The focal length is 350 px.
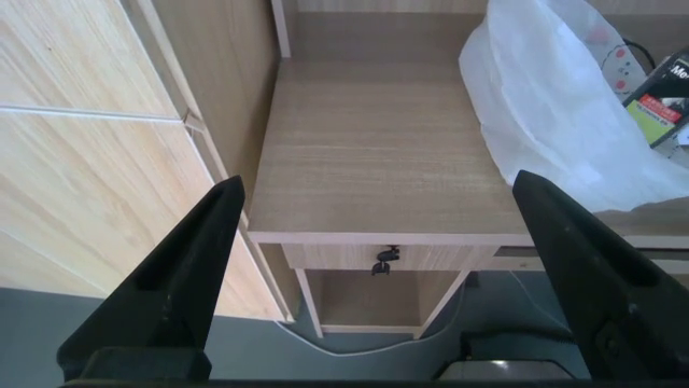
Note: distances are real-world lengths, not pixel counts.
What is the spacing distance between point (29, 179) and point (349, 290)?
2.327 feet

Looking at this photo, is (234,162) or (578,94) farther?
(234,162)

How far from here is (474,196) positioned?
0.429m

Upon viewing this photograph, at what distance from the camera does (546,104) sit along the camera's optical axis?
1.275 feet

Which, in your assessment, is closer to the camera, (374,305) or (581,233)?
(581,233)

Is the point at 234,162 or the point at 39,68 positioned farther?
the point at 234,162

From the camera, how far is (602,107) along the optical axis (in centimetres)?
36.1

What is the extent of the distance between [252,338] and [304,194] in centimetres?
72.8

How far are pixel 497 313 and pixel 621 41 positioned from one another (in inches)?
30.97

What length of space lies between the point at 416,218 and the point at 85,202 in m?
0.463

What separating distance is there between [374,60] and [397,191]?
261 mm

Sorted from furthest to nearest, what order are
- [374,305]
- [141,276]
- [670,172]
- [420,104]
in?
[374,305], [420,104], [670,172], [141,276]

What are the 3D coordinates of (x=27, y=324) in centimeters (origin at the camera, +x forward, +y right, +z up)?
(110.9, -95.5, -37.3)

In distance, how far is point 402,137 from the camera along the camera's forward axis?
48.3 cm

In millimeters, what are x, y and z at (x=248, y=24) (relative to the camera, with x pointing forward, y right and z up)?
(463, -118, 232)

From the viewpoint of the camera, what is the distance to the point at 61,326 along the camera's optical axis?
1106mm

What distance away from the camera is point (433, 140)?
0.481m

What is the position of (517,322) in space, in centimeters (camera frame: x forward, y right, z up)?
(102.7, 51.3, -34.5)

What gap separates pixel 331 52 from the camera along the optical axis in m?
0.592

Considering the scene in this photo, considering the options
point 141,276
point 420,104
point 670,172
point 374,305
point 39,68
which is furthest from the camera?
point 374,305

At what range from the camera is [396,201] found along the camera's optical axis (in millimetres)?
426

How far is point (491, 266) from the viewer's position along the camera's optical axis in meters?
0.520

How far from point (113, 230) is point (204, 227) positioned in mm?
587
